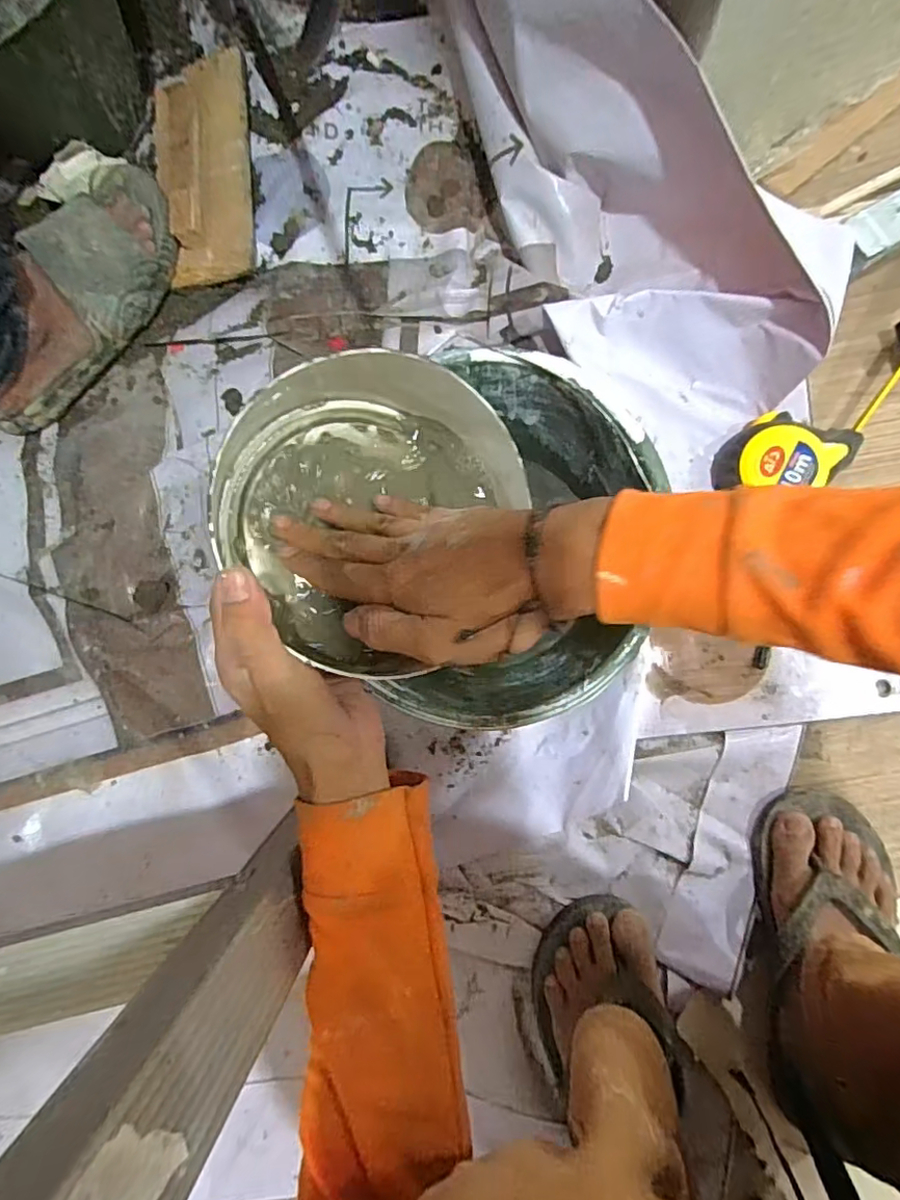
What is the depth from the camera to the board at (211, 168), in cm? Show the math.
Opposite edges: (197, 60), (209, 286)
Real size across the line of sight: about 22.7 cm
Size in pixels = sqrt((209 - 197)^2 + (286 - 60)^2) = 226 px
Focal length: about 580 px
Distance = focal length * real size / size in pixels = 580 * 22.7 / 226 = 58.3 cm
